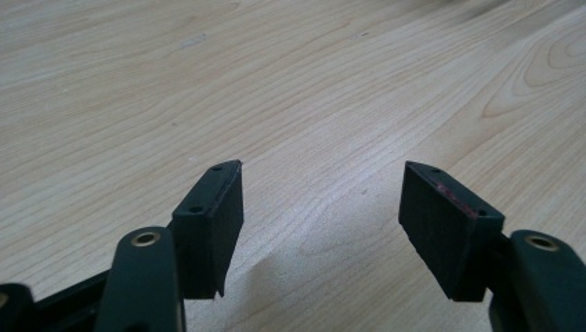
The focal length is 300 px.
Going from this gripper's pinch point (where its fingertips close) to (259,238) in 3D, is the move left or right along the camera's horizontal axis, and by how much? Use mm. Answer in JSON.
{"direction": "left", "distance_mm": 25}

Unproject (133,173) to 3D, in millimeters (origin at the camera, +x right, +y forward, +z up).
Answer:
(-85, 161, -4)

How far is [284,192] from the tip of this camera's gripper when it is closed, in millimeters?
41

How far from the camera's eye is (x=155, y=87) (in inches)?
8.24

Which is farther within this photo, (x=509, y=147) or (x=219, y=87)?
(x=219, y=87)

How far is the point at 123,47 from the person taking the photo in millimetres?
246

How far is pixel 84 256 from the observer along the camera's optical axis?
0.429 ft

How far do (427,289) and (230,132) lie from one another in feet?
0.425

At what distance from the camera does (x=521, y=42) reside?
0.225 m

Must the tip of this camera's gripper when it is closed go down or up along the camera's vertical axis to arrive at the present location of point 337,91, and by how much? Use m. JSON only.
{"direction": "up", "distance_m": 0.056}

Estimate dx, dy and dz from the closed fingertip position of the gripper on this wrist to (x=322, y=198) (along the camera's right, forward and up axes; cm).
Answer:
(0.5, 3.5, -1.0)

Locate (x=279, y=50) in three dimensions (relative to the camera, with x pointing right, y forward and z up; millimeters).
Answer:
(-9, 236, 91)

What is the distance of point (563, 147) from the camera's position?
0.529 ft

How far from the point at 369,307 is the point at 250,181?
8.0 centimetres

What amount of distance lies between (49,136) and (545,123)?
0.970 ft

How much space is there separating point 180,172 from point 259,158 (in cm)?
4.3

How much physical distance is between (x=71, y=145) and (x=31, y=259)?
0.071 metres

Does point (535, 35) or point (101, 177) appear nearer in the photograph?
point (101, 177)

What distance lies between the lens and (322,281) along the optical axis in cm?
12.2

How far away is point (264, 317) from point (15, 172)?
6.26 inches

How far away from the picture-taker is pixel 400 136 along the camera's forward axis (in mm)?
172

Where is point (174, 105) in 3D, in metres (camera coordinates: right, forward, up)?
(-0.077, 0.196, 0.039)

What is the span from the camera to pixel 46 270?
12.7 cm

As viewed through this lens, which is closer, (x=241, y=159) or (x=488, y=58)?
(x=241, y=159)

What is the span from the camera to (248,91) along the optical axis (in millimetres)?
204
